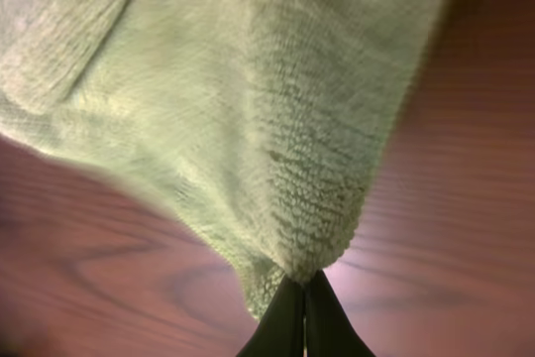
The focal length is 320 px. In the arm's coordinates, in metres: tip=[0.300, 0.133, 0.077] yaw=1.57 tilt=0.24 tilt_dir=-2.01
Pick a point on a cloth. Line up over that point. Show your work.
Cloth: at (225, 99)
Going straight down, the gripper lands at: (333, 189)
Gap right in the picture ≈ -0.057 m
Gap up in the picture ≈ 0.048 m
Picture right, in the arm's axes = (cos(yaw), sin(yaw)) = (cos(1.57), sin(1.57)) = (0.001, 1.000)
Picture up, in the arm's axes = (-sin(yaw), cos(yaw)) = (-1.000, 0.001)
Move = gap right * picture right + gap up * picture up = -0.057 * (0.001, 1.000) + 0.048 * (-1.000, 0.001) = (-0.048, -0.057) m
Target = tip + move = (0.300, 0.133) + (-0.048, -0.057) = (0.252, 0.076) m
Distance to move = sqrt((-0.048)^2 + (-0.057)^2) = 0.075 m
Lined up before the move (within 0.02 m)? 0.075 >= 0.02, so no
